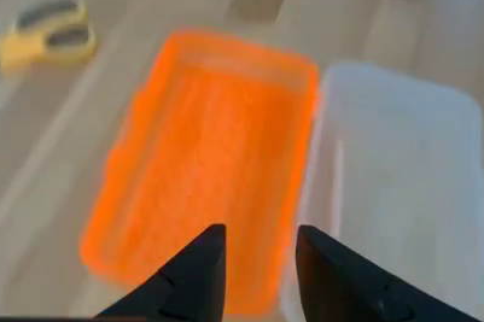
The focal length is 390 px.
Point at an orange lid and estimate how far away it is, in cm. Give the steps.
Location: (205, 162)
Edges: (116, 142), (299, 194)
Apparent span = √((299 - 116)² + (194 - 142)²) = 190 px
Physical span ≈ 14.9 cm
Distance from the camera = focal length × physical span / apparent span = 390 × 14.9 / 190 = 30.6 cm
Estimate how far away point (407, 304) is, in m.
0.063
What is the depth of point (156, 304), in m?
0.063
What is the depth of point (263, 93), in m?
0.352
